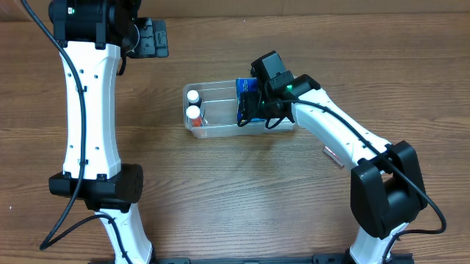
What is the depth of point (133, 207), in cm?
56.1
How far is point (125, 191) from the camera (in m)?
0.477
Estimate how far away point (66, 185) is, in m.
0.443
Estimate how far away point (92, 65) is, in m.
0.419
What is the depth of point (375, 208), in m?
0.461
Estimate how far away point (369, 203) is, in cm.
45.7
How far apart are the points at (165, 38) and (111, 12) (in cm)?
20.1
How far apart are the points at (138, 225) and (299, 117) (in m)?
0.355
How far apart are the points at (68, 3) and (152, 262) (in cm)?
51.4
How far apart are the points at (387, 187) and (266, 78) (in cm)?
31.3
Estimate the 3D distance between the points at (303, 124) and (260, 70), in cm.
15.9
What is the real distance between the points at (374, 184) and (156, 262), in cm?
47.7
